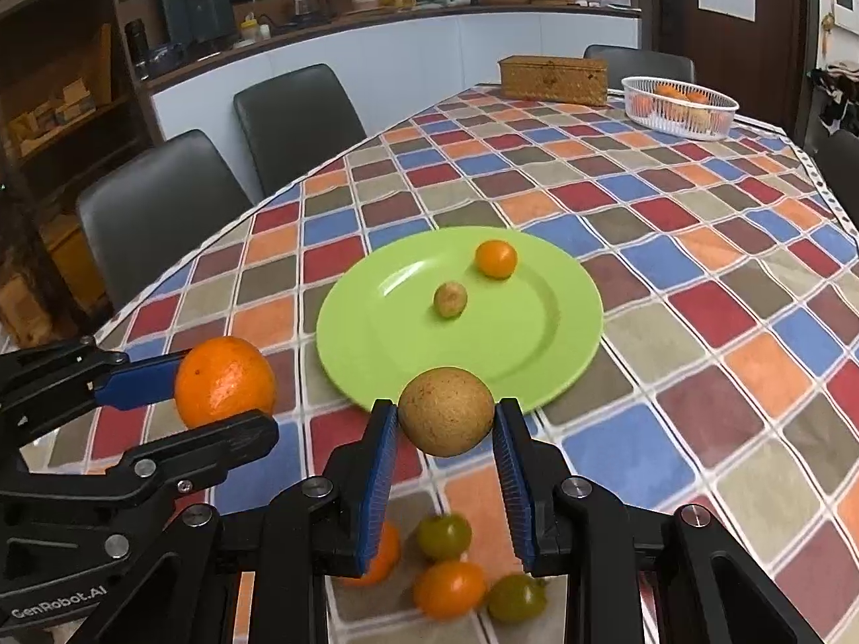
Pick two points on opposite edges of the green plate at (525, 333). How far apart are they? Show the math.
True size ≈ 21.7 cm
Opposite edges: (319, 316), (602, 320)
Size in pixels = √((602 − 319)² + (320 − 316)²) = 283 px
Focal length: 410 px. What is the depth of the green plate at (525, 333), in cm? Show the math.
Depth = focal length × true size / size in pixels = 410 × 21.7 / 283 = 31.4 cm
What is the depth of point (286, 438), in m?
0.25
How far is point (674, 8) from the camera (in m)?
1.48
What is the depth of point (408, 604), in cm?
16.6
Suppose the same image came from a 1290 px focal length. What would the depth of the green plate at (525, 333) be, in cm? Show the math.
Depth = focal length × true size / size in pixels = 1290 × 21.7 / 283 = 98.9 cm
